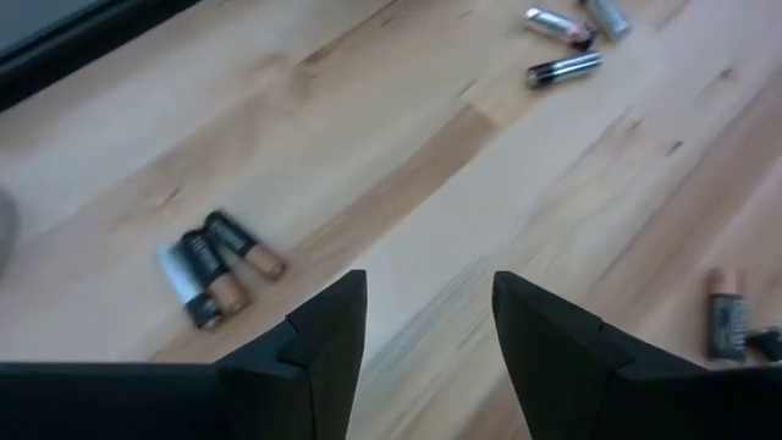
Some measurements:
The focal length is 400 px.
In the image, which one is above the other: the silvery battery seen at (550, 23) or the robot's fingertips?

The silvery battery seen at (550, 23).

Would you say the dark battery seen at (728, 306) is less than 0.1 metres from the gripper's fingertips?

No.

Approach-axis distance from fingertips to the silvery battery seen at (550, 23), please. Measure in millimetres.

211 millimetres.

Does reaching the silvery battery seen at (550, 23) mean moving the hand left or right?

Right.

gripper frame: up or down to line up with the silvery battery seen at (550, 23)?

Up.

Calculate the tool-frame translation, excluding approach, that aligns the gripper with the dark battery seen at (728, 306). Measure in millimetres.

Right by 161 millimetres, down by 53 millimetres.

